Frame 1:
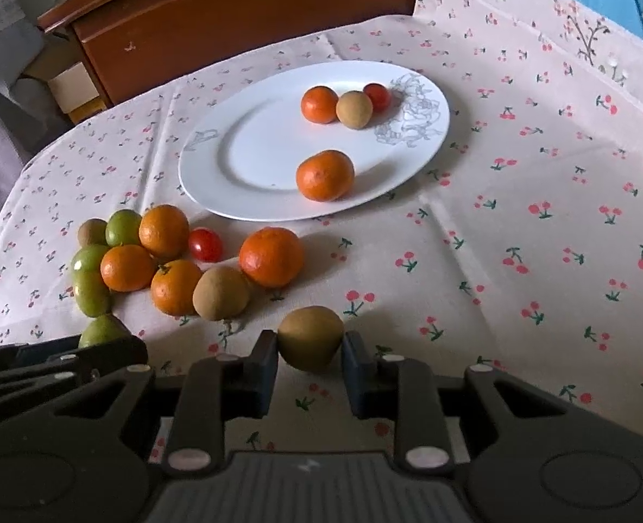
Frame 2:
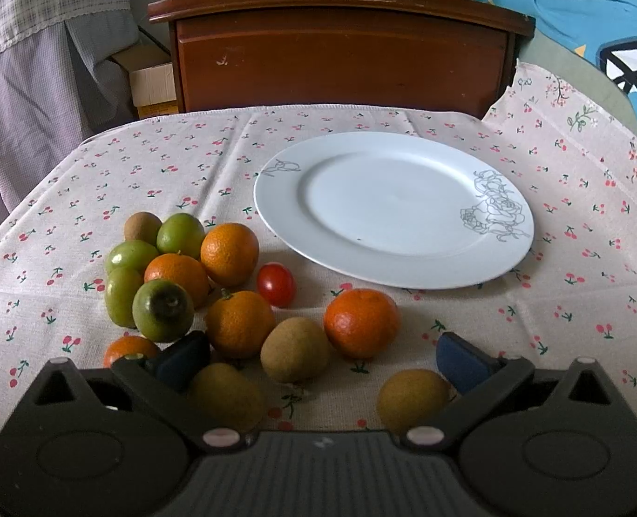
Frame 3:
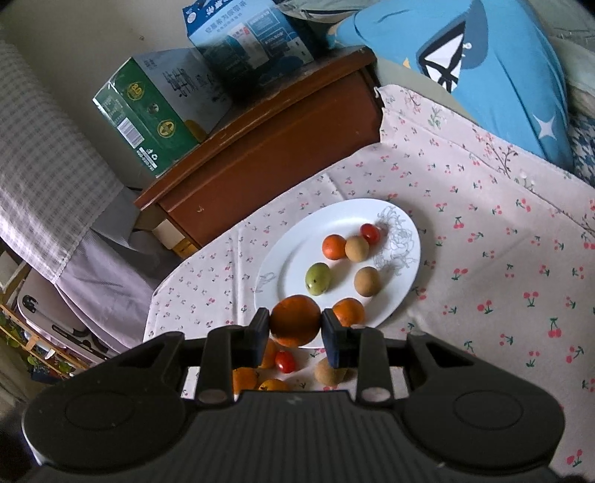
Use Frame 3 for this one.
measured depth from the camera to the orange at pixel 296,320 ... 13.5 centimetres
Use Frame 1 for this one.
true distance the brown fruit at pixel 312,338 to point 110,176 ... 30.1 centimetres
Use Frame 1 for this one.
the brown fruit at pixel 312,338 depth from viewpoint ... 14.1 centimetres
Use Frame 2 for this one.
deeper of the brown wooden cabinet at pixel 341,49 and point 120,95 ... Point 120,95
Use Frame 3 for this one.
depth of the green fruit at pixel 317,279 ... 28.6 centimetres
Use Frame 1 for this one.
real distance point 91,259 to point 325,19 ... 37.8 centimetres
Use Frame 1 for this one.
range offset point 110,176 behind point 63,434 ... 28.6 centimetres
